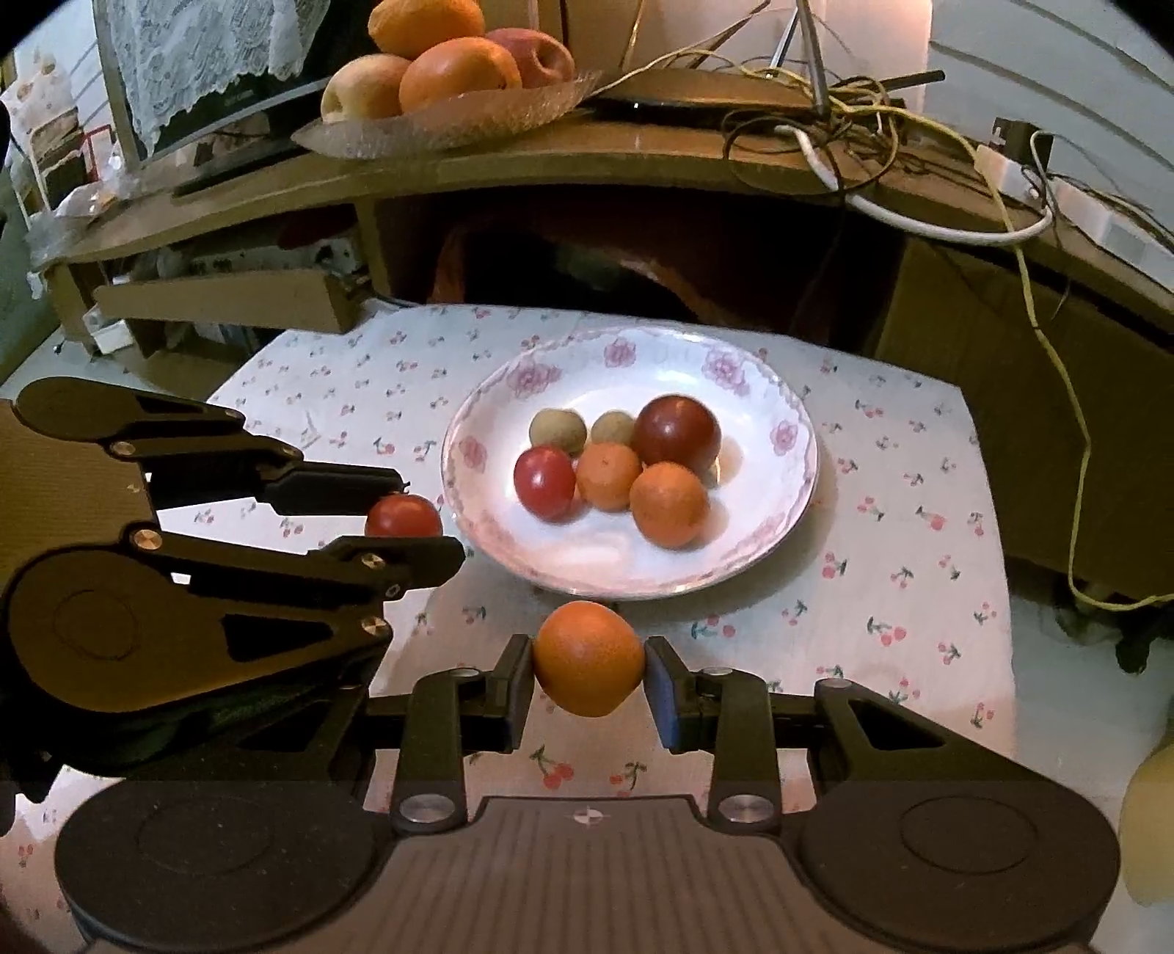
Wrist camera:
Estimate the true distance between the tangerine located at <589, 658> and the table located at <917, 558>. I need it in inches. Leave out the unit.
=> 7.5
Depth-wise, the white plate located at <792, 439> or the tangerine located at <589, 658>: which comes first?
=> tangerine
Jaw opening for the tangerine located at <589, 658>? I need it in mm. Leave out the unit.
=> 29
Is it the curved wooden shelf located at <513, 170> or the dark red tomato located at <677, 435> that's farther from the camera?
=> curved wooden shelf
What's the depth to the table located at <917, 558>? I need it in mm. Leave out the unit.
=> 233
